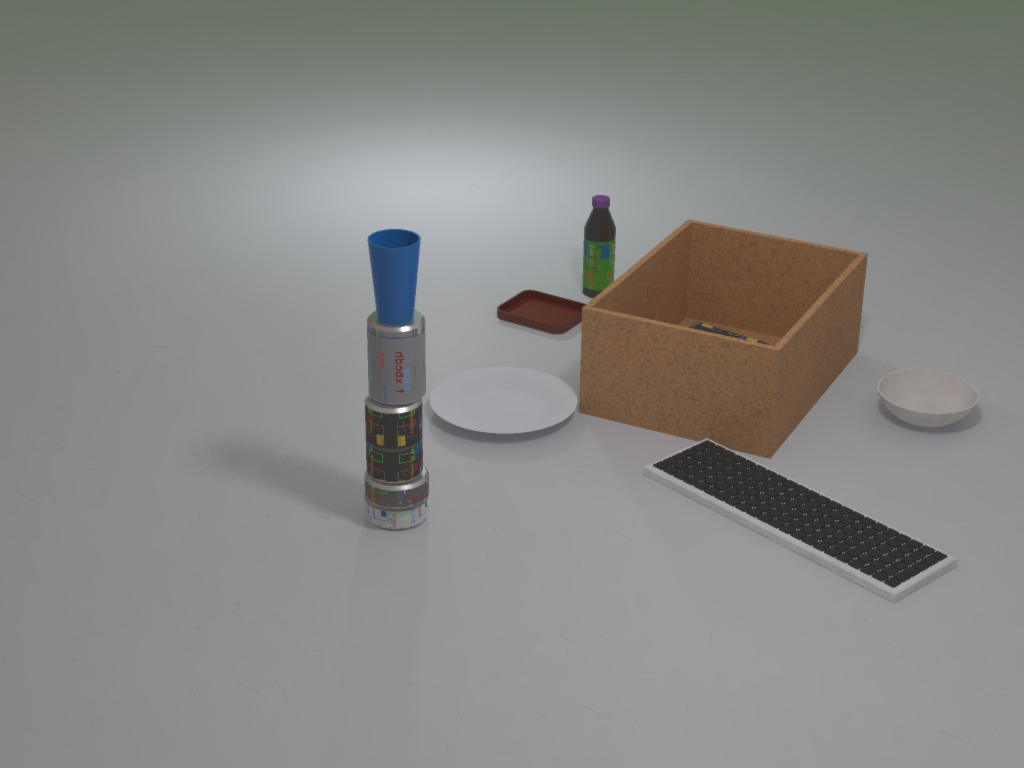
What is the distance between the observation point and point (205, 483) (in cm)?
257.8

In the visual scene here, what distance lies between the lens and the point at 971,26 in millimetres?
4700

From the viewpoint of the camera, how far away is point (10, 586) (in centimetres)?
233.9

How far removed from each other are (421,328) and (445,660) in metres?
0.428

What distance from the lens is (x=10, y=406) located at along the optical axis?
277.8 centimetres

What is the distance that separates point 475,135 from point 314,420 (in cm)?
130.6

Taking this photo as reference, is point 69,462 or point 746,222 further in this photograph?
point 746,222

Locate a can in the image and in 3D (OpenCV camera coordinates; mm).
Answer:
[393, 441], at (-152, 74, 2408)

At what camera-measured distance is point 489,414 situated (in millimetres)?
2764

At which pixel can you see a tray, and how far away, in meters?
(541, 312), 3.097 meters

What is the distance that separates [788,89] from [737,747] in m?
2.426

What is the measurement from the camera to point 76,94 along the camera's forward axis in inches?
162.21

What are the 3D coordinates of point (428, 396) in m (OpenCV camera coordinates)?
(-0.126, 0.019, 2.824)

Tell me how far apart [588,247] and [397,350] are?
2.734 ft

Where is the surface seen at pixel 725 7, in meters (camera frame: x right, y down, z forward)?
(0.550, -0.970, 4.834)

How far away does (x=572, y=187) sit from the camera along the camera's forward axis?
3635 mm

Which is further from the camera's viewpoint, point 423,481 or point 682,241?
point 682,241

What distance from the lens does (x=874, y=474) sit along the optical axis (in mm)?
2624

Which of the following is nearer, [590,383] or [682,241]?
[590,383]
